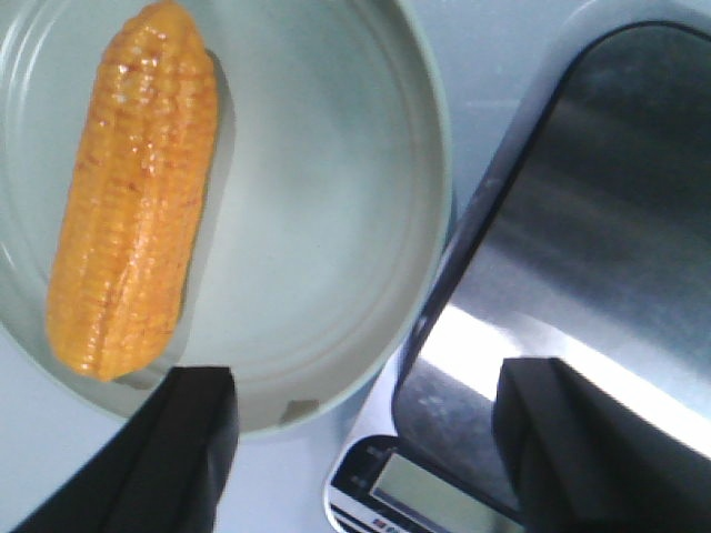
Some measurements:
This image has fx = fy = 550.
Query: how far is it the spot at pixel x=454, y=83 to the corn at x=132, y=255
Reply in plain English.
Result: Around 12.1 cm.
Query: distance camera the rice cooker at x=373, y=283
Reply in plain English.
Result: This photo doesn't show any rice cooker.
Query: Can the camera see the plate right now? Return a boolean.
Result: True
